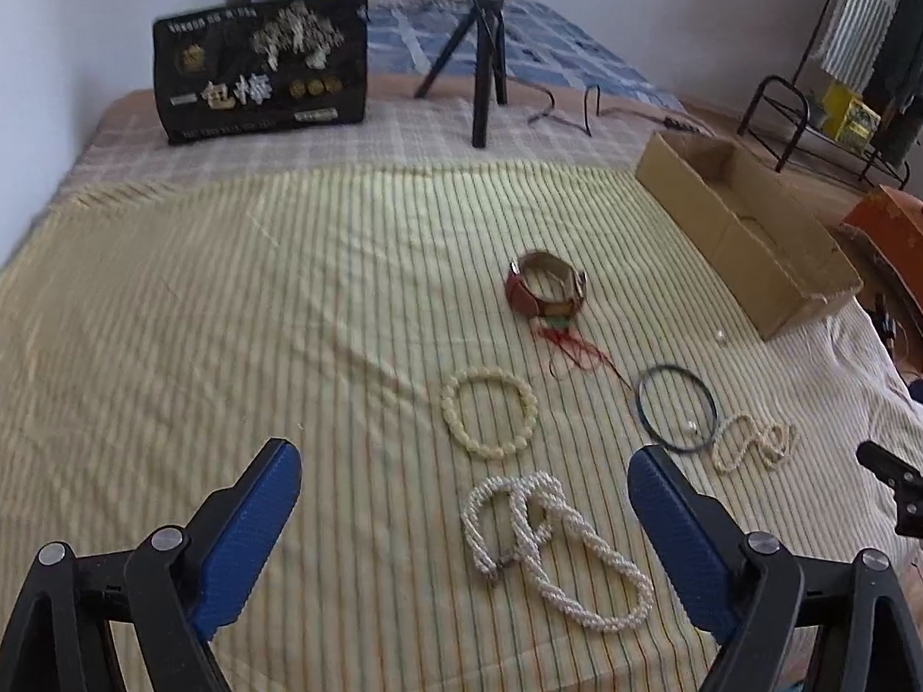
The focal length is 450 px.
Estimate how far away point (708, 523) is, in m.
0.07
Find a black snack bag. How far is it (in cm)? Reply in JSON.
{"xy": [273, 64], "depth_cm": 38.6}
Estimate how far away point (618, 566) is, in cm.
20.9
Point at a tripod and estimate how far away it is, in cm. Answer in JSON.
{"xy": [488, 1], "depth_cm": 39.9}
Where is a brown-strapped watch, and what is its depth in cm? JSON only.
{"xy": [521, 300], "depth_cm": 30.6}
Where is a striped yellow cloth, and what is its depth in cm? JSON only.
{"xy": [163, 329], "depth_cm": 25.4}
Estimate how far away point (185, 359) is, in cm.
24.5
